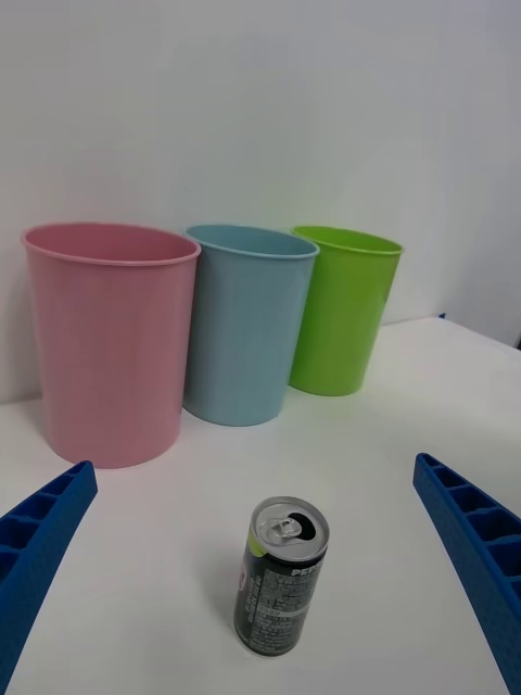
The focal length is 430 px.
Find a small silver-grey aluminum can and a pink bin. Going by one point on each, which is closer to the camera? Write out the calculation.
Small silver-grey aluminum can: at (280, 592), depth ≈ 26.9 cm
Pink bin: at (109, 338), depth ≈ 37.8 cm
Comparison: 26.9 < 37.8
Closer: small silver-grey aluminum can
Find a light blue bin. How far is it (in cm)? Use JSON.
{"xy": [248, 320], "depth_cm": 47.6}
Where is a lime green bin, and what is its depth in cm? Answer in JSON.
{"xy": [342, 310], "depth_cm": 58.0}
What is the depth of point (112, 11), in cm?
40.9
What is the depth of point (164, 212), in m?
0.527
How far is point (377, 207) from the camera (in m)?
0.752
